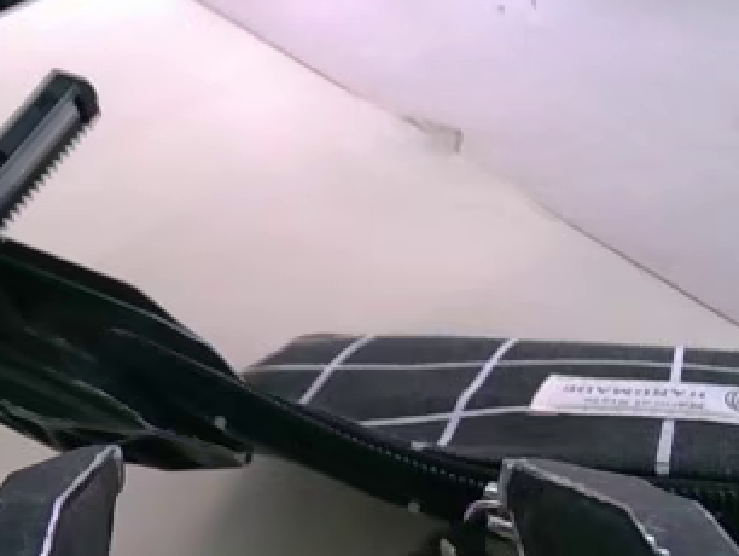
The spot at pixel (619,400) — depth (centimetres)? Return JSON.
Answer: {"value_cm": 18.5}
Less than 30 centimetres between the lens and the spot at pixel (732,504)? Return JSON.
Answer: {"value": true}
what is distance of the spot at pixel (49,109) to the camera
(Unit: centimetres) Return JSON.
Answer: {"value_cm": 20.1}
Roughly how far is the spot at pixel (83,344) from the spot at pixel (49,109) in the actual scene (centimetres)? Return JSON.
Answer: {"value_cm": 5.2}
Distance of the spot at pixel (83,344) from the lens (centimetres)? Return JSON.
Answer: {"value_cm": 18.9}
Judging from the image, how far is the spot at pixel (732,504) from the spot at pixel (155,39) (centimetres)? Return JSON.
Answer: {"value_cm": 43.3}
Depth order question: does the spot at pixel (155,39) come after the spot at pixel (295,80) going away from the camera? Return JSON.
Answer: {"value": true}
